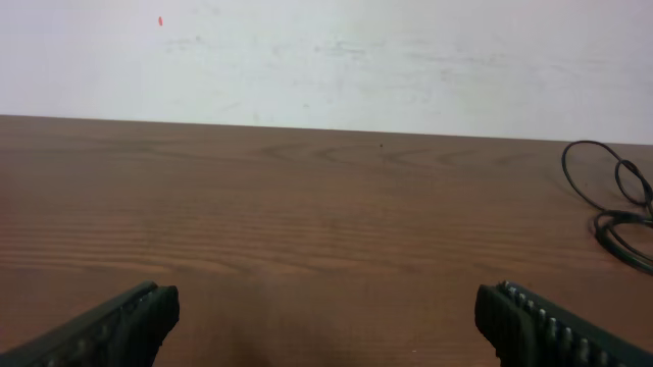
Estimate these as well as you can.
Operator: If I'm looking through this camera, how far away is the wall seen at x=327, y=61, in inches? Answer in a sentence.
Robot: The wall seen at x=327, y=61 appears at a camera distance of 21.5 in.
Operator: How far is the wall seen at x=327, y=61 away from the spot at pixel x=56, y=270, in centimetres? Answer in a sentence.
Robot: The actual distance between the wall seen at x=327, y=61 and the spot at pixel x=56, y=270 is close to 44.7 cm.
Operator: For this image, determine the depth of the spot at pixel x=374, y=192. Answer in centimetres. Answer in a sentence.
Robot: The range from the camera to the spot at pixel x=374, y=192 is 44.7 cm.
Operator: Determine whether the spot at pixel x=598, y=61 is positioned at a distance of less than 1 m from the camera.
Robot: Yep.
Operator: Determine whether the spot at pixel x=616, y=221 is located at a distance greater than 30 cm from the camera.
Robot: Yep.
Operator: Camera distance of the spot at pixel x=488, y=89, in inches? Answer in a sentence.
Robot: The spot at pixel x=488, y=89 is at a depth of 23.4 in.
